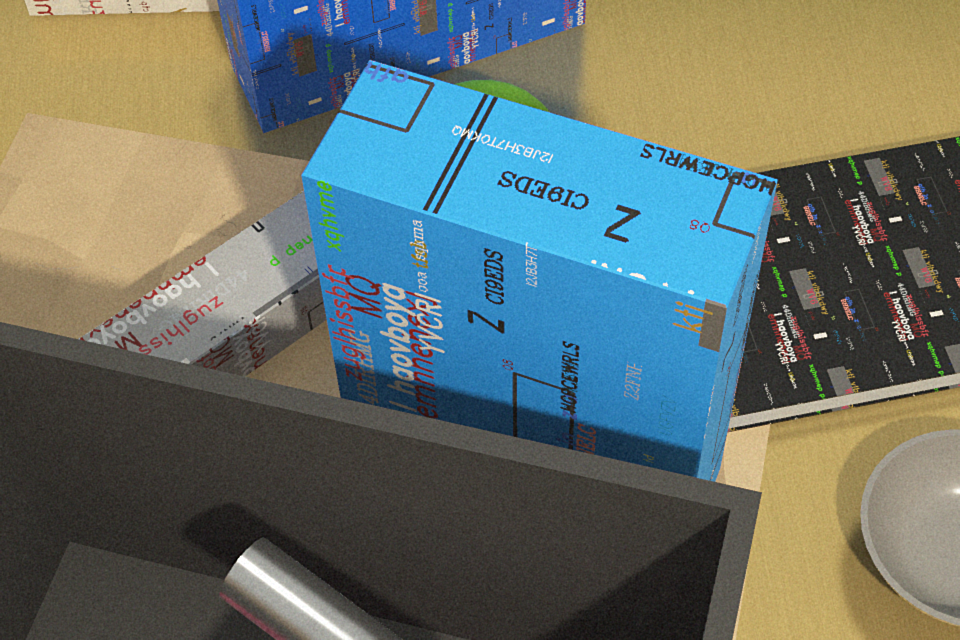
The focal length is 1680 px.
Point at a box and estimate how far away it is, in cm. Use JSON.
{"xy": [534, 272], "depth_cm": 59.1}
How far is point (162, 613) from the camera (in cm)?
73.2
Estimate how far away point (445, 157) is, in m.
0.601
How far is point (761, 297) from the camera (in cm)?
80.4
